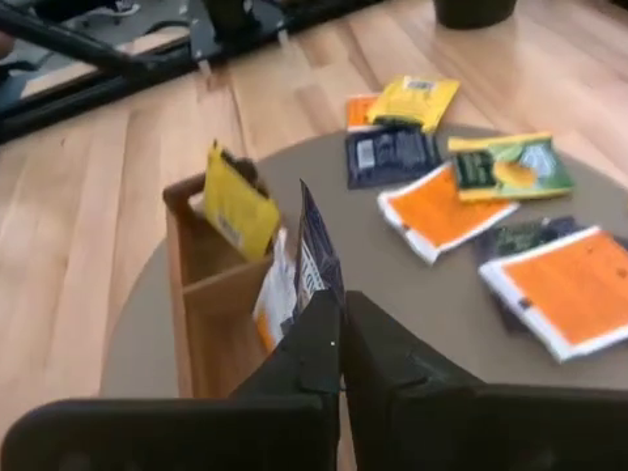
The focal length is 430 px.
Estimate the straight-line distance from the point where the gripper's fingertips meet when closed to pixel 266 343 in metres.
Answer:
0.16

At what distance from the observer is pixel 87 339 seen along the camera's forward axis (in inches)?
12.34

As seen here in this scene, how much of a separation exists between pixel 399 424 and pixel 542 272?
0.719 feet

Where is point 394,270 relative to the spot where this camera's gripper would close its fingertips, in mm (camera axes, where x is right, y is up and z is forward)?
(48, -4, 180)

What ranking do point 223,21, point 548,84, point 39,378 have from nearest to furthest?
point 39,378 → point 548,84 → point 223,21

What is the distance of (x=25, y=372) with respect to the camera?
307mm

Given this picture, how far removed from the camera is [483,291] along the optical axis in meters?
0.27

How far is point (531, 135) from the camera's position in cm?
33.4

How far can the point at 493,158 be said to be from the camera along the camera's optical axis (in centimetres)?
32.1

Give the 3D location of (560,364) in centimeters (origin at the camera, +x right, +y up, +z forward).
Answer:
(13.1, -6.8, 22.9)

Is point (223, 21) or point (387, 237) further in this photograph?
point (223, 21)

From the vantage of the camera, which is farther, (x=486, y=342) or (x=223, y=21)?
(x=223, y=21)

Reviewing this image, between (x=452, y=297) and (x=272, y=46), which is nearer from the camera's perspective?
(x=452, y=297)

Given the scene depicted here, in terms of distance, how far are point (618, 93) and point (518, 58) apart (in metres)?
0.10

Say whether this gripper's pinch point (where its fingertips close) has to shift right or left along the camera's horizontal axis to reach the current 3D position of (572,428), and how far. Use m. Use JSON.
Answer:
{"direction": "right", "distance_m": 0.016}

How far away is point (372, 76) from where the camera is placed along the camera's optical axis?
448 millimetres

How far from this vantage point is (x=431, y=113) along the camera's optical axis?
37.0 centimetres

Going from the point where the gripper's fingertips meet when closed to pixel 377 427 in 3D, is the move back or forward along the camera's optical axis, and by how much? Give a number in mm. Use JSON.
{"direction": "back", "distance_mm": 40}

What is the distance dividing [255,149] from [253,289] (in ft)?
0.61

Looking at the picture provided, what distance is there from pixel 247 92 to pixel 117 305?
11.13 inches

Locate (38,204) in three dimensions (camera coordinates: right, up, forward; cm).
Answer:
(-29.9, 3.4, 44.4)

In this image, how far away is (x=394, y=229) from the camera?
311mm

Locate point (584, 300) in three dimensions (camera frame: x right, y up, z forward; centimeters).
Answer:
(14.3, -3.4, 22.9)

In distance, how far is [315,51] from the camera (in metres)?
0.51

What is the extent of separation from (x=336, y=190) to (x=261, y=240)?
10.1 centimetres

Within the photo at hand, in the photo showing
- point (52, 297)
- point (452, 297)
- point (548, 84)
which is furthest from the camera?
point (548, 84)

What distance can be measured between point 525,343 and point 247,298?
0.546 feet
